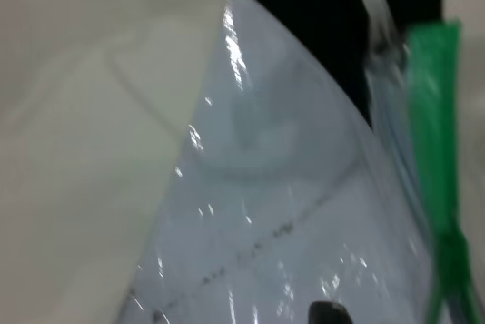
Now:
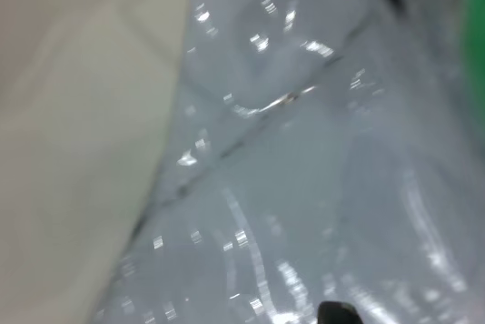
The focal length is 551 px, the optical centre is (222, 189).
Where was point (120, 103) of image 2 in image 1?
[117, 125]
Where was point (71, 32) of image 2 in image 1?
[71, 54]
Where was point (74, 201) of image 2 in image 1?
[63, 220]
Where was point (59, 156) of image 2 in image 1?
[50, 175]
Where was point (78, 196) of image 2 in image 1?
[68, 214]
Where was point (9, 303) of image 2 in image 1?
out of view
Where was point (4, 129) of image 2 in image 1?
out of view
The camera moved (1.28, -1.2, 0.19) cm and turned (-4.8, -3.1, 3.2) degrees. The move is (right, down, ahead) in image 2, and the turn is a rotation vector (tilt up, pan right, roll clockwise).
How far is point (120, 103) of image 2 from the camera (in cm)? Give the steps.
Same point in image 1: (117, 125)
Lens distortion: small
Without the rotation = (117, 125) rotated by (4.8, 3.1, -3.2) degrees = (142, 84)
Shift in x = 142 - 120 = 22 px
Pixels from centre = 142 - 222 = -80 px
Depth = (focal length · move right - pixels from centre · move ahead) / shift = (551 · 1.28 - (-80) · 0.19) / 22 = (705.28 - (-15.2)) / 22 = 720.48 / 22 = 32.7 cm
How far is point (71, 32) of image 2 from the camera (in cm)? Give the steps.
Same point in image 1: (71, 54)
Lens distortion: small
Without the rotation = (71, 54) rotated by (4.8, 3.1, -3.2) degrees = (91, 14)
Shift in x = 91 - 71 = 20 px
Pixels from centre = 91 - 222 = -131 px
Depth = (focal length · move right - pixels from centre · move ahead) / shift = (551 · 1.28 - (-131) · 0.19) / 20 = (705.28 - (-24.89)) / 20 = 730.17 / 20 = 36.5 cm
